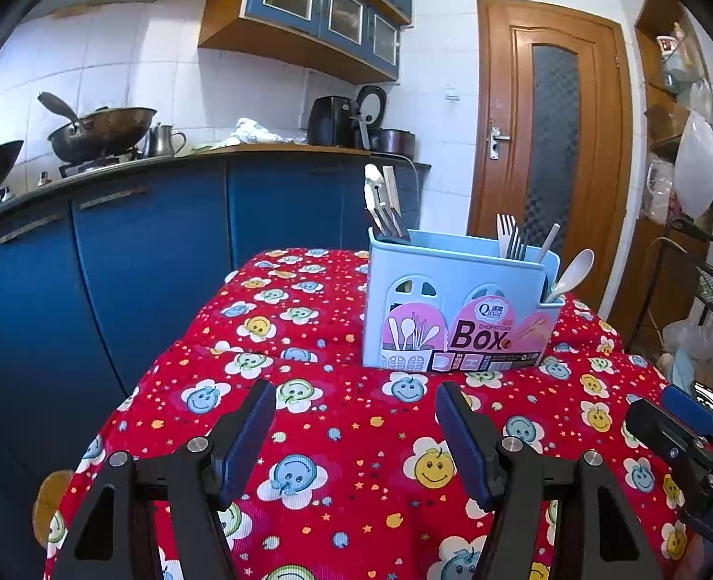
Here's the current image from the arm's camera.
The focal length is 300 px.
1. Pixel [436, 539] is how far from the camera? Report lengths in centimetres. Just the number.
10.9
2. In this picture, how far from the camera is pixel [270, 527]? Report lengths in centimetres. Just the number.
11.3
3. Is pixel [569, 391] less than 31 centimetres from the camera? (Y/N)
Y
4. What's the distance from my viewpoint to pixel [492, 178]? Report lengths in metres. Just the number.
1.359
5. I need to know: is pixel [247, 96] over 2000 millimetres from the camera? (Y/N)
N
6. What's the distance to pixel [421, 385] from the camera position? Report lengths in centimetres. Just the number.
22.5
